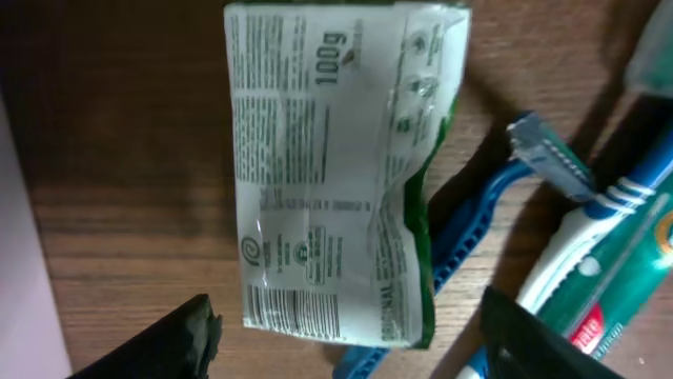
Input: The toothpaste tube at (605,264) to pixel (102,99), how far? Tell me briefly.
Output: Just about 16.4 centimeters.
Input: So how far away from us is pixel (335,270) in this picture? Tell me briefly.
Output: Around 8.6 centimeters.
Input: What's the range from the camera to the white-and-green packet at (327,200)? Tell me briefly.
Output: 8.3 centimeters.
